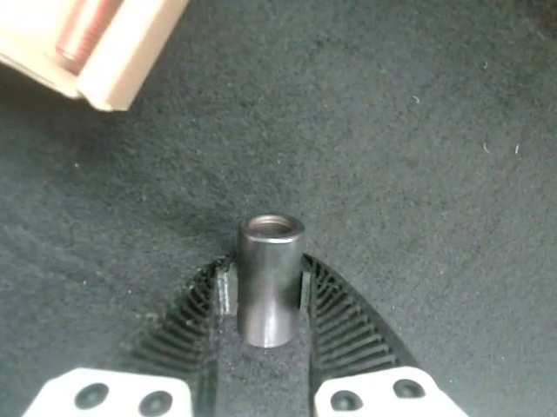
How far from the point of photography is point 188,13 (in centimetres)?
13.0

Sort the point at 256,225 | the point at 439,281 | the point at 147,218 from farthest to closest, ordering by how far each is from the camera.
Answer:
the point at 439,281
the point at 147,218
the point at 256,225

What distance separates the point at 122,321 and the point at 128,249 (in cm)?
2.6

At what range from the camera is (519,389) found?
188mm

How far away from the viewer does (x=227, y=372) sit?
0.504 feet

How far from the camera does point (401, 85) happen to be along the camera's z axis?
150mm

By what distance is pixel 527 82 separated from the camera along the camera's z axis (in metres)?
0.160

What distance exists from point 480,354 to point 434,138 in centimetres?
10.1

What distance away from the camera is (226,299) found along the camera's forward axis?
0.384 feet

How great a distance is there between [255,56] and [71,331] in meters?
0.115

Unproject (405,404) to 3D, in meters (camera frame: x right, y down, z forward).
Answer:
(0.024, 0.037, 0.073)

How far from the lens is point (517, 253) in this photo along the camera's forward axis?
0.571ft

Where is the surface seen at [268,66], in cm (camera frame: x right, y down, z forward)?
(-0.2, -4.8, 13.8)

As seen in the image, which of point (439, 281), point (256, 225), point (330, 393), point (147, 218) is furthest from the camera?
point (439, 281)

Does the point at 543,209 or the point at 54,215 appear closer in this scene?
the point at 54,215

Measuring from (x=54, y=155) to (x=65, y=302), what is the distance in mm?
50

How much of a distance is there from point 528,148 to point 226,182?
127 millimetres

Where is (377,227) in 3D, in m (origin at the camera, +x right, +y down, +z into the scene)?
(0.041, 0.010, 0.157)

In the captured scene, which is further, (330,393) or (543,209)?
(543,209)

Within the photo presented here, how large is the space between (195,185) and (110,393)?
0.257ft

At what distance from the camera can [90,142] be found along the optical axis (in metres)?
0.130

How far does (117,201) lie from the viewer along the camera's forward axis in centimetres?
13.5

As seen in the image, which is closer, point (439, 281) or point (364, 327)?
point (364, 327)
